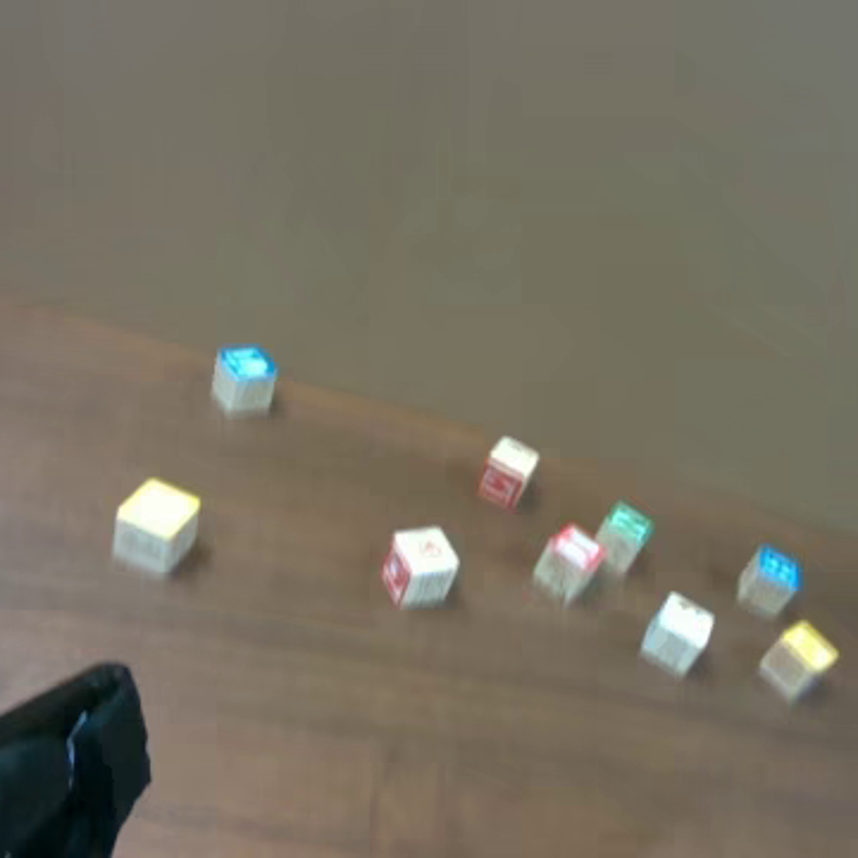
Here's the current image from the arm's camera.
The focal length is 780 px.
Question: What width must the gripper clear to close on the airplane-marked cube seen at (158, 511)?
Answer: 0.041 m

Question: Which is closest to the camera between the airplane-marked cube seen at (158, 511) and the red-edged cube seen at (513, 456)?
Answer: the airplane-marked cube

